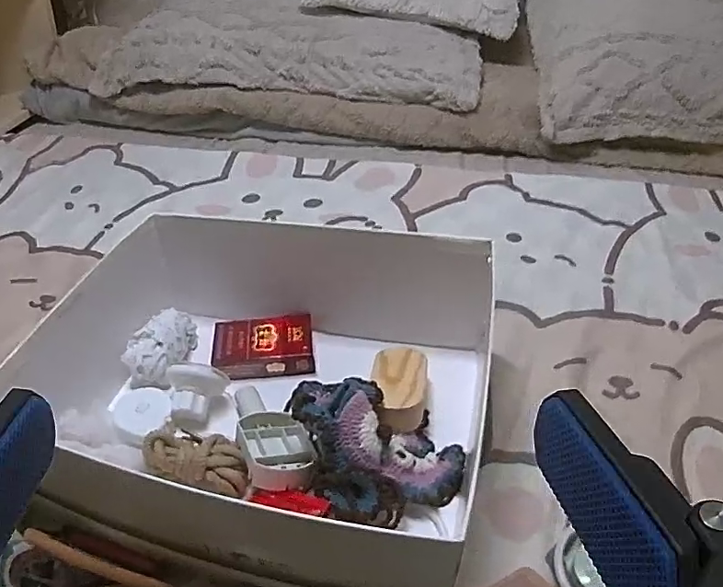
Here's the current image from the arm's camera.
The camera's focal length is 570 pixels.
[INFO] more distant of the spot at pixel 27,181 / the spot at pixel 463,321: spot at pixel 27,181
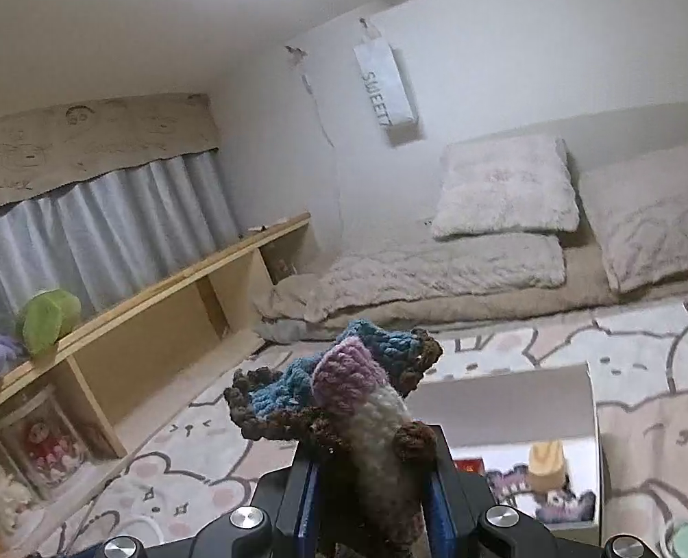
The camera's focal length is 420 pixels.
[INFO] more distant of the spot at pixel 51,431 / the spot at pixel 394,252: spot at pixel 394,252
